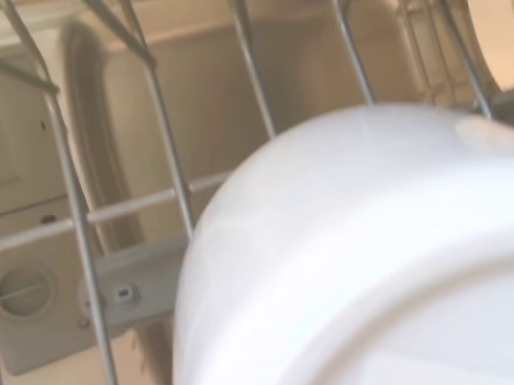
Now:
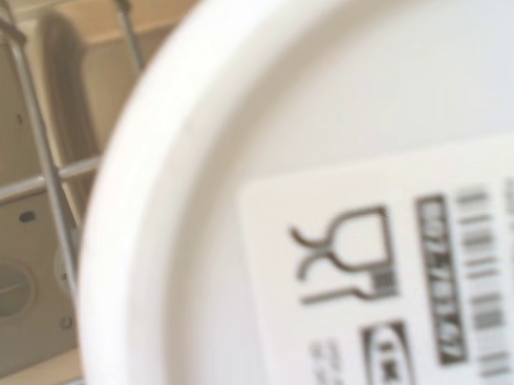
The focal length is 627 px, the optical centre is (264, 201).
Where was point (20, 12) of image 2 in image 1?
[45, 19]
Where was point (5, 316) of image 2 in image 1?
[25, 315]
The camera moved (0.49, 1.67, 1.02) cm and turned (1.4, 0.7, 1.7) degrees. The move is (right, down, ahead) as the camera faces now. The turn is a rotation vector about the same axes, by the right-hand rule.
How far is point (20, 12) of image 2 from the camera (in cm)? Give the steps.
Same point in image 1: (45, 19)
Lens distortion: small
Corrected for the turn = (45, 19) rotated by (-1.4, -0.7, -1.7) degrees = (33, 41)
Disparity in y = 41 - 12 = 29 px
Pixels from centre = 41 - 201 = -160 px
Depth = (focal length * move down - pixels from centre * move ahead) / disparity = (627 * 1.67 - (-160) * 1.02) / 29 = (1047.09 - (-163.2)) / 29 = 1210.29 / 29 = 41.7 cm
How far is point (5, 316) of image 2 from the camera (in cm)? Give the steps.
Same point in image 1: (25, 315)
Lens distortion: small
Corrected for the turn = (25, 315) rotated by (-1.4, -0.7, -1.7) degrees = (19, 339)
Disparity in y = 339 - 316 = 23 px
Pixels from centre = 339 - 201 = 138 px
Depth = (focal length * move down - pixels from centre * move ahead) / disparity = (627 * 1.67 - 138 * 1.02) / 23 = (1047.09 - 140.76) / 23 = 906.33 / 23 = 39.4 cm
